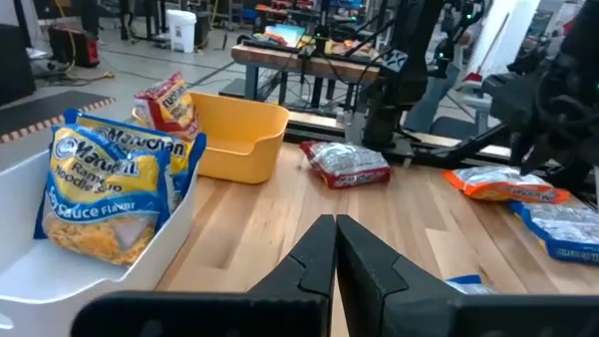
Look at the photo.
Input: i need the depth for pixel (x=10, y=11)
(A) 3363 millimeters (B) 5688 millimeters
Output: (A) 3363 millimeters
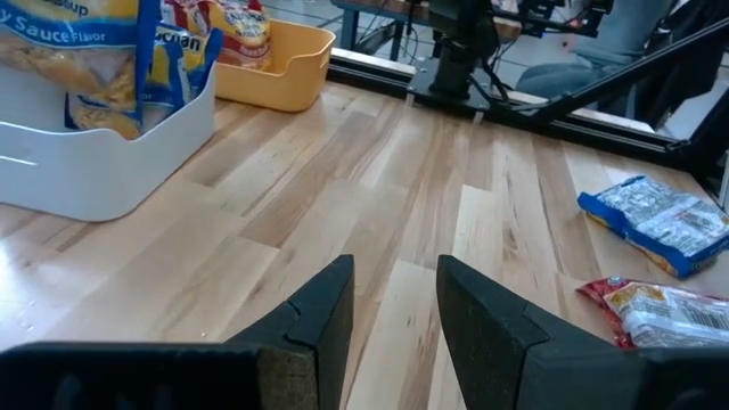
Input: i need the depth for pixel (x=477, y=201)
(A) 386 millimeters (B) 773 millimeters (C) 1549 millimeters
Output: (A) 386 millimeters
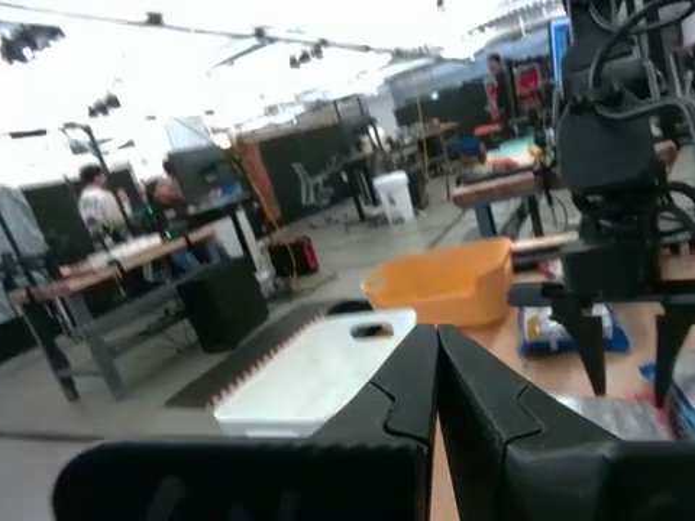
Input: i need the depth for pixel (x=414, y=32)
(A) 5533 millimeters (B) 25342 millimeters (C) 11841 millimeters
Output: (A) 5533 millimeters
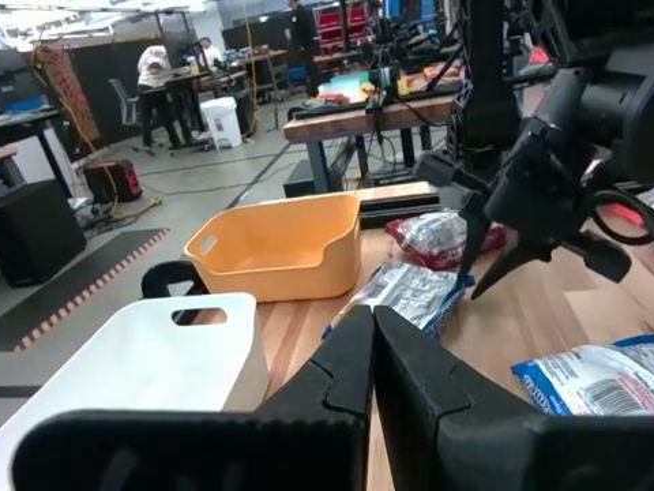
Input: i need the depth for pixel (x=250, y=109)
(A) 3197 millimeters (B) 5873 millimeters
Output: (B) 5873 millimeters
